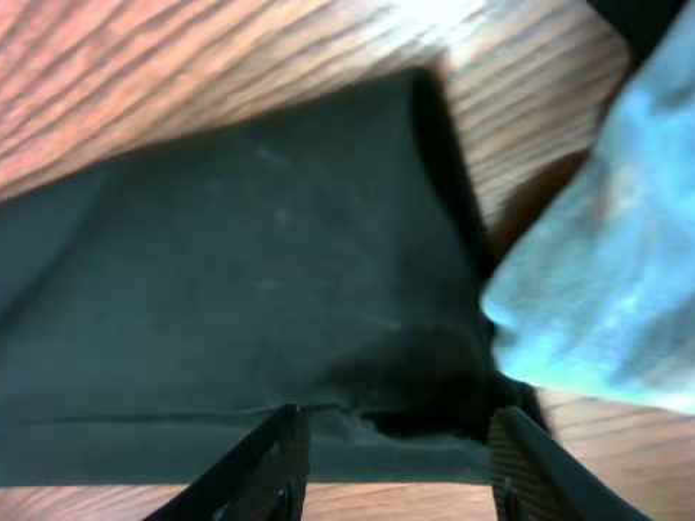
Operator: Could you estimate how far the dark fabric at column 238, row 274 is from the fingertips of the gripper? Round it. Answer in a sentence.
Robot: The fingertips are 10 centimeters from the dark fabric at column 238, row 274.
